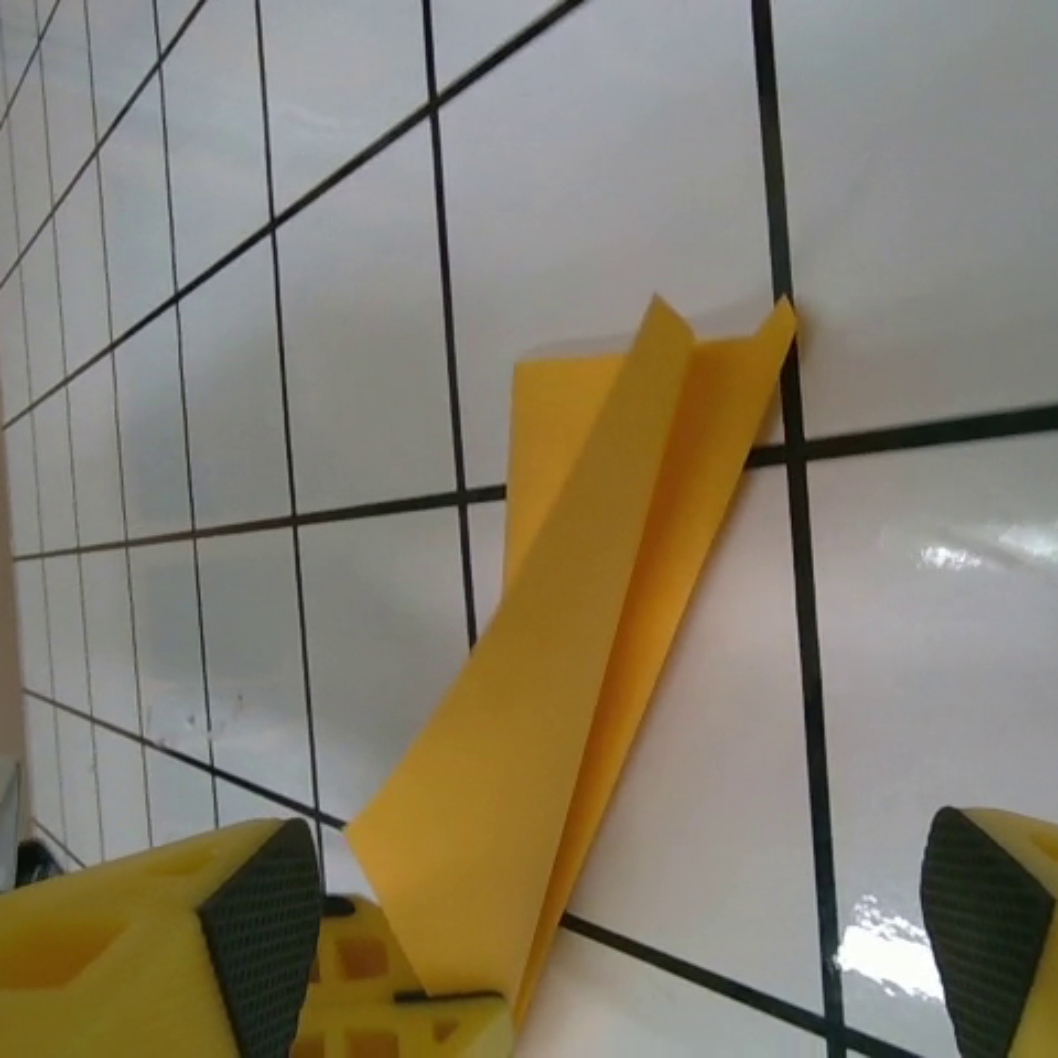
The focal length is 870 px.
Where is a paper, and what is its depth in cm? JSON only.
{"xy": [629, 450], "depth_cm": 15.3}
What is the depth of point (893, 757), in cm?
13.9
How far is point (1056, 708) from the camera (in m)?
0.12
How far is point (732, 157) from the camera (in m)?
0.15
